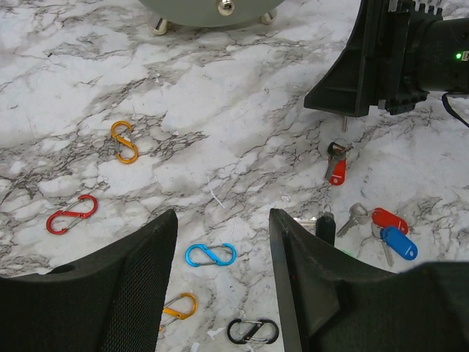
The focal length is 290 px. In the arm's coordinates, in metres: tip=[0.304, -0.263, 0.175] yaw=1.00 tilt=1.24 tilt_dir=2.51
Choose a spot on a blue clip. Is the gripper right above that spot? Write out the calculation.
Blue clip: at (227, 246)
Spot straight below the gripper: (205, 251)
Error right in the image ≈ 0.024 m
Error up in the image ≈ 0.006 m
Image right, in the arm's axes = (cos(yaw), sin(yaw)) = (cos(1.00), sin(1.00)) = (0.540, 0.841)
Image up, in the arm's axes = (-sin(yaw), cos(yaw)) = (-0.841, 0.540)
Move = error right × image right + error up × image up = 0.024 × (0.540, 0.841) + 0.006 × (-0.841, 0.540) = (0.008, 0.023) m
Goal = tip + move = (0.304, -0.263) + (0.008, 0.023) = (0.312, -0.240) m
Distance to move = √(0.008² + 0.023²) = 0.024 m
Lined up (within 0.02 m)? 0.024 ≥ 0.02, so no
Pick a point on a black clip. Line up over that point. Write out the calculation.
Black clip: at (248, 337)
Spot straight below the gripper: (205, 251)
Error right in the image ≈ 0.044 m
Error up in the image ≈ -0.081 m
Image right, in the arm's axes = (cos(yaw), sin(yaw)) = (cos(1.00), sin(1.00)) = (0.540, 0.841)
Image up, in the arm's axes = (-sin(yaw), cos(yaw)) = (-0.841, 0.540)
Move = error right × image right + error up × image up = 0.044 × (0.540, 0.841) + (-0.081) × (-0.841, 0.540) = (0.092, -0.007) m
Goal = tip + move = (0.304, -0.263) + (0.092, -0.007) = (0.396, -0.270) m
Distance to move = √(0.092² + (-0.007)²) = 0.092 m
Lined up before the move (within 0.02 m)? 0.092 ≥ 0.02, so no
